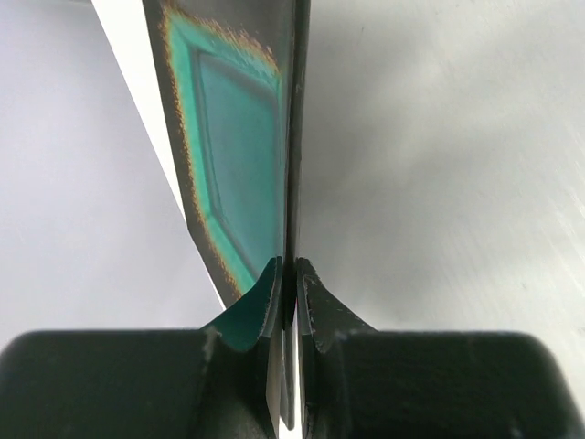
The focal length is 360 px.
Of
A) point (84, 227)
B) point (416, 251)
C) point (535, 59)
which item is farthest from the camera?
point (84, 227)

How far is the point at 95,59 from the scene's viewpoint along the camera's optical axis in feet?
1.280

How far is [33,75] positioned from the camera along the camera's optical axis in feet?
1.132

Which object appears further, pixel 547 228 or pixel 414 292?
pixel 414 292

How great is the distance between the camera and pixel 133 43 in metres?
0.323

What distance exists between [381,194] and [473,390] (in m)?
0.167

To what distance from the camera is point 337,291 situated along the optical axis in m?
0.231

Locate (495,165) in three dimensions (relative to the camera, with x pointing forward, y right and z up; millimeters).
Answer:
(150, 85, 25)

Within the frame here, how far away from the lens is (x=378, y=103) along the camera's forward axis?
0.585 feet

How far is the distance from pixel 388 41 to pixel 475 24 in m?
0.038

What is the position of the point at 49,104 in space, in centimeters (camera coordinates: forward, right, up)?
(34.7, -24.0, 11.8)

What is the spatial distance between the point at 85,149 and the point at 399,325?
1.102ft

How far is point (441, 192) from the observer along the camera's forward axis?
0.556 ft

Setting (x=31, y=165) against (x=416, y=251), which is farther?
(x=31, y=165)

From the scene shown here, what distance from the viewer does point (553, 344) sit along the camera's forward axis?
15.3cm

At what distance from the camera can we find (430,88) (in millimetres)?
160

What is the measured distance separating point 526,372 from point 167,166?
0.351 metres

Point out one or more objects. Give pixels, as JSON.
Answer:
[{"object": "teal plate", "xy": [233, 137]}]
